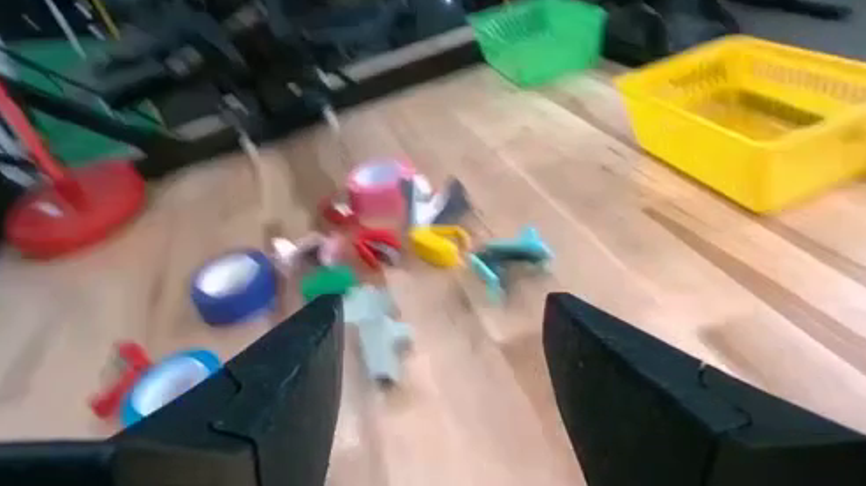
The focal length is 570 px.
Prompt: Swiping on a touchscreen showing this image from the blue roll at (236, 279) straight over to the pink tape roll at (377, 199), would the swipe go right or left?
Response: right

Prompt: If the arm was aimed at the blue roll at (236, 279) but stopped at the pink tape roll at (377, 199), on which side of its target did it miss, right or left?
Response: right

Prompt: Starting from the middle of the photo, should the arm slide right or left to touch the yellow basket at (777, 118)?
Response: right

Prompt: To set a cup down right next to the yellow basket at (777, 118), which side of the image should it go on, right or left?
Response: right

